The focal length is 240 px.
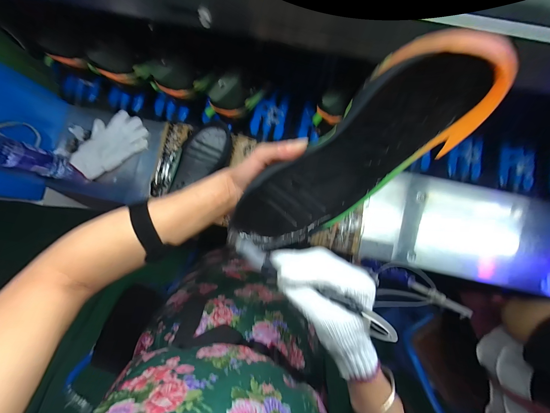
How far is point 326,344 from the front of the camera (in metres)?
0.246

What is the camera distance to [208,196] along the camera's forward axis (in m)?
0.294

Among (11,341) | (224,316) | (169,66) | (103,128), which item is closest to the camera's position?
(11,341)

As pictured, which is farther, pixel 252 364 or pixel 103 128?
pixel 103 128

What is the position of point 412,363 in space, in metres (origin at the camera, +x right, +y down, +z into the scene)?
(0.438, 0.499, 0.752)

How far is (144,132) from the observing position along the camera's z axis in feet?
2.137

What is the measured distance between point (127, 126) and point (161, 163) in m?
0.130

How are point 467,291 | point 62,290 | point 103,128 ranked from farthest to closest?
point 467,291
point 103,128
point 62,290

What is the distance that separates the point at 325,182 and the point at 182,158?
42.4 cm

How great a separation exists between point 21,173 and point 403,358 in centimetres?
123.3

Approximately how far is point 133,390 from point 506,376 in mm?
797

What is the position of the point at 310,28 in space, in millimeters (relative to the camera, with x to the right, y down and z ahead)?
(88, -440, 584)

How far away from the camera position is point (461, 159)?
2.185 feet

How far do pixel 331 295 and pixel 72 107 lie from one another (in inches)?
33.50

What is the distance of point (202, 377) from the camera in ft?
0.681

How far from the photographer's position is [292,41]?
600mm

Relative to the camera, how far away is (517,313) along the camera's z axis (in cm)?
58.0

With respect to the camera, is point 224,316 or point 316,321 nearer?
point 316,321

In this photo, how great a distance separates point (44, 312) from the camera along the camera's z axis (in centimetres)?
21.3

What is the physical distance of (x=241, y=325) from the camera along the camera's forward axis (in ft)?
1.185

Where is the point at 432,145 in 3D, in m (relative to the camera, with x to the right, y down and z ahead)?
(0.150, -0.058, 0.225)

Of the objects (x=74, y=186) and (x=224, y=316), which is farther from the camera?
(x=74, y=186)

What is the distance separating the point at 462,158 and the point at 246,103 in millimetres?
619
